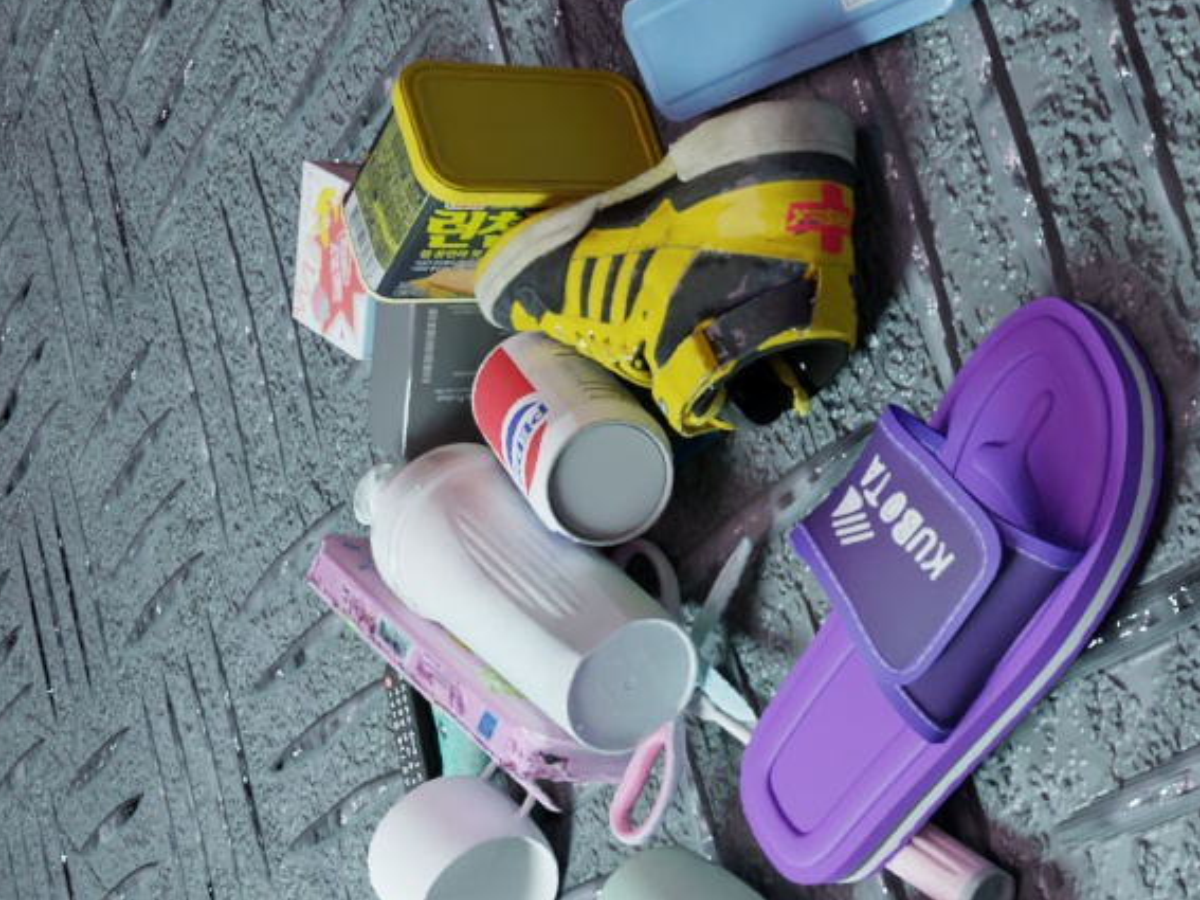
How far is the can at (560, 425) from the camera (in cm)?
94.4
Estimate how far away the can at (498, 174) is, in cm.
94.8
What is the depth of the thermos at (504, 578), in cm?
96.9
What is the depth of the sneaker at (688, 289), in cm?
87.6
